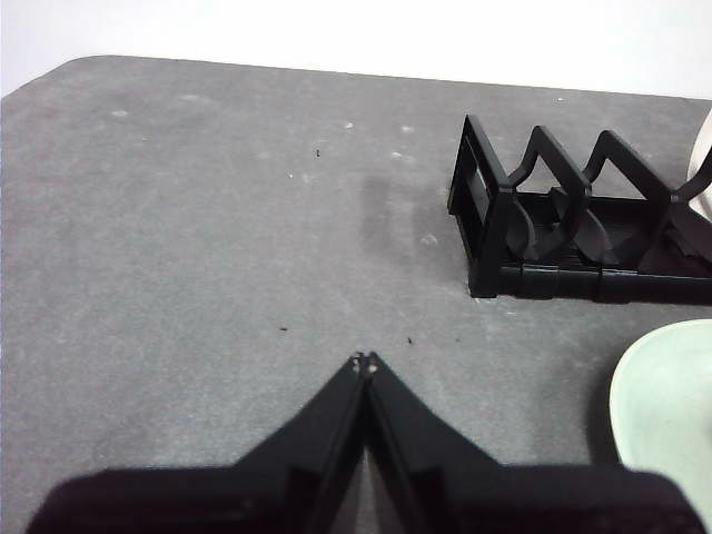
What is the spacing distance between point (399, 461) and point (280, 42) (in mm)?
707

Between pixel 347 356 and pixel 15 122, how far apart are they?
441mm

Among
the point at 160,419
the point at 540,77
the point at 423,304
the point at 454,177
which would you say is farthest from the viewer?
the point at 540,77

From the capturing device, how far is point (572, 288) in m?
0.334

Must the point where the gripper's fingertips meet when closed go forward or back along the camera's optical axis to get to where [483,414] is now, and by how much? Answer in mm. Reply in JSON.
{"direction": "forward", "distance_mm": 133}

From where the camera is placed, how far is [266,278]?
33.0cm

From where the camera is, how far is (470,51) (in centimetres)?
69.6

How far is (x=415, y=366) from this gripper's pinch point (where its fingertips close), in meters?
0.160

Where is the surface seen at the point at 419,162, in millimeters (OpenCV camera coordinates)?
(54, -102, 491)

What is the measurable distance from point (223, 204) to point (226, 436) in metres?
0.216

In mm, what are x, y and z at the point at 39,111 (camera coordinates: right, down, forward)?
(-336, -162, 524)

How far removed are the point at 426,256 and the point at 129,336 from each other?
19.9cm

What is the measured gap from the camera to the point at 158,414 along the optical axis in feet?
0.797

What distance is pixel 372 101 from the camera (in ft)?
2.047

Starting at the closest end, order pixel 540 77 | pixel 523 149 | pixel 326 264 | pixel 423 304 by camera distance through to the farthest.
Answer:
pixel 423 304, pixel 326 264, pixel 523 149, pixel 540 77

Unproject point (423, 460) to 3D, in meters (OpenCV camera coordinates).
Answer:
(0.009, 0.030, 0.079)

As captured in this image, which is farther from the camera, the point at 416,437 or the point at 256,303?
the point at 256,303

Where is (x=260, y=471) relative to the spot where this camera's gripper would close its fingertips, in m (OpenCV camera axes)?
(-0.013, -0.006, -0.065)

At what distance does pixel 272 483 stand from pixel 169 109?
1.875 feet

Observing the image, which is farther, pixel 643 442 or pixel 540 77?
pixel 540 77

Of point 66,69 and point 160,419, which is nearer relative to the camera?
point 160,419

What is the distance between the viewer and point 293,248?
14.14 inches

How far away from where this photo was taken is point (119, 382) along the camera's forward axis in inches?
10.11

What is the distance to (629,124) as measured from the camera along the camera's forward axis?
622 millimetres

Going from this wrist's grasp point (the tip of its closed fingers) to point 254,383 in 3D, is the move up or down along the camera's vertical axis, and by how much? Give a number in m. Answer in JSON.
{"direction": "down", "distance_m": 0.030}

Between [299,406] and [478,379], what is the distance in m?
0.097

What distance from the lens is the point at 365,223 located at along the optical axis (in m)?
0.394
